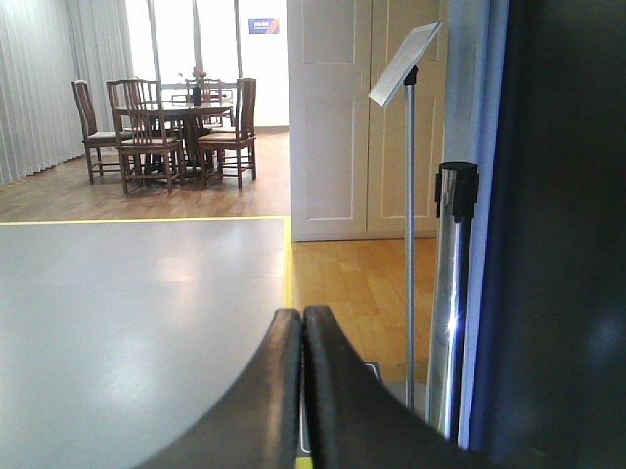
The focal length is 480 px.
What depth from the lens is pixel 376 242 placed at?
3216 millimetres

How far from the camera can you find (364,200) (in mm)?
3159

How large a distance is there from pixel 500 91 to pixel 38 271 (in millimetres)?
2827

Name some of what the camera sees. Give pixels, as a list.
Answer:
- fridge (567, 234)
- sign stand (408, 195)

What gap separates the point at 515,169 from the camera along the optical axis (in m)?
0.869

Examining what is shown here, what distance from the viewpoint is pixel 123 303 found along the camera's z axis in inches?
96.19

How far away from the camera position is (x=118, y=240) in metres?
3.359

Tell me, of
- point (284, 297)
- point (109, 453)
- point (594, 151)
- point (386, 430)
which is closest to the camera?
point (386, 430)

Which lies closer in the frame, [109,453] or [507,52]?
[507,52]

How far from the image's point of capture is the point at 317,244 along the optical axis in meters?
3.240

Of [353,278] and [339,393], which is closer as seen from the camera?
[339,393]

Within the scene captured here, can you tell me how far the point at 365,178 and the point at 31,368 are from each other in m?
2.064

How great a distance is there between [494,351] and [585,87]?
1.704 ft

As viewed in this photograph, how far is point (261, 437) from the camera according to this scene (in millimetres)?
66

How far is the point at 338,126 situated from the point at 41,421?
2.140 meters

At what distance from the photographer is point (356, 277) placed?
272.3cm

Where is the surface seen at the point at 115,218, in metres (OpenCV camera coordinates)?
(-1.504, 0.041, 3.875)

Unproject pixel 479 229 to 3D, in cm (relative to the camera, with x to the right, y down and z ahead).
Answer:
(34.4, 3.1, 96.1)
